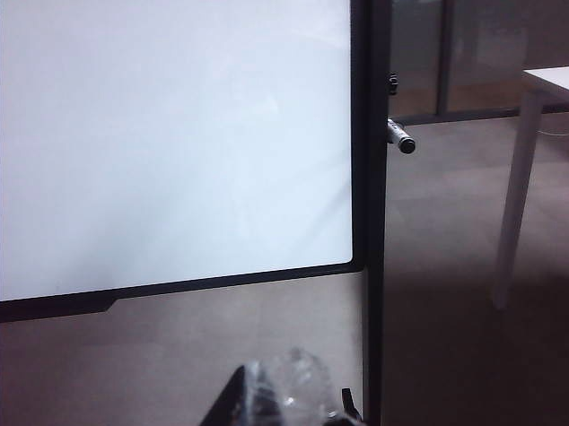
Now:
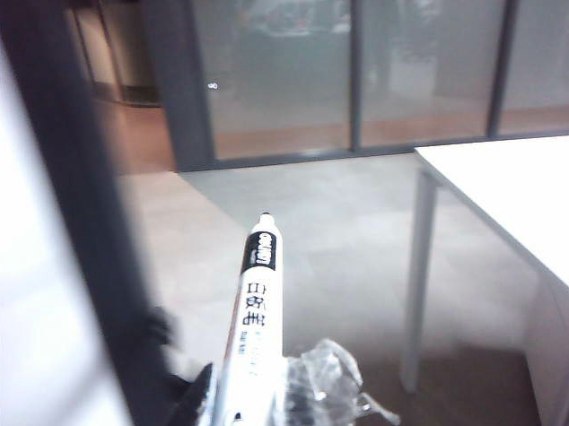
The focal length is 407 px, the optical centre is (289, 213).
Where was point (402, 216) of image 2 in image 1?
[491, 171]
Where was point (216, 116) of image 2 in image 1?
hidden
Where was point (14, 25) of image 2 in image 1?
out of view
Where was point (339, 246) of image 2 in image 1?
[427, 196]
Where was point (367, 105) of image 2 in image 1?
[455, 68]
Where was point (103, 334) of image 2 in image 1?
[352, 87]
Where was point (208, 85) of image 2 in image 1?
hidden
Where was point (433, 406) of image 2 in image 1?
[523, 322]
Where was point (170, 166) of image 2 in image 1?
hidden
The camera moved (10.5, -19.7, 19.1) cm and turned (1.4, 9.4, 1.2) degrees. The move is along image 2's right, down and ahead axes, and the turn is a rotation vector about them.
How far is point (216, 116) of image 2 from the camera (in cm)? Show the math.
In image 1: hidden, so can't triangulate
Depth by eye ≈ 258.5 cm
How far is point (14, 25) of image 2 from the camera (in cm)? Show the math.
In image 1: out of view, so can't triangulate
Depth by eye ≈ 17.1 cm
